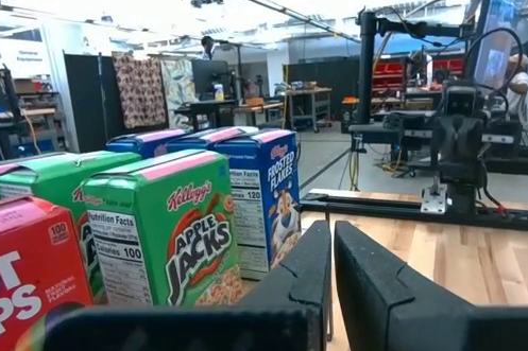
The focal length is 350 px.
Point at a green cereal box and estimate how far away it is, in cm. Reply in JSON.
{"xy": [159, 203], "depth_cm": 18.7}
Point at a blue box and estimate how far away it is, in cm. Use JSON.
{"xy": [145, 144], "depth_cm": 30.6}
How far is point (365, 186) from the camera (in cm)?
365.5
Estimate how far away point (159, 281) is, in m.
0.189
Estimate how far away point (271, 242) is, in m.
0.284
